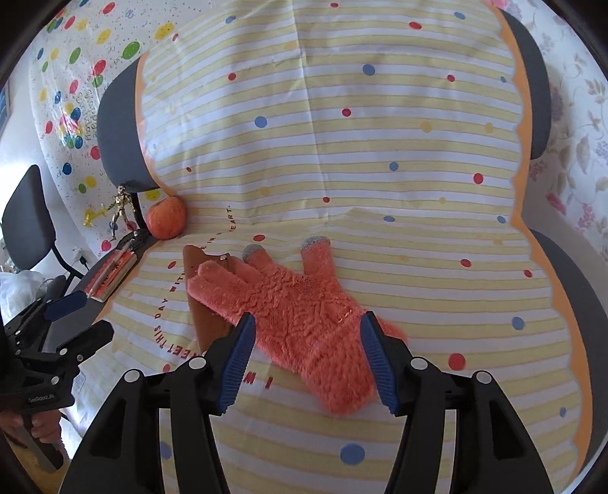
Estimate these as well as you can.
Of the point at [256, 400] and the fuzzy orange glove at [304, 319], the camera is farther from the fuzzy orange glove at [304, 319].
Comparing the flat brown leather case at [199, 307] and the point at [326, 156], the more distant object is the point at [326, 156].
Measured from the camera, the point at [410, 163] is 245 mm away.
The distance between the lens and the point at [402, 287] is 198 mm.
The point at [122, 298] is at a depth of 255 mm.
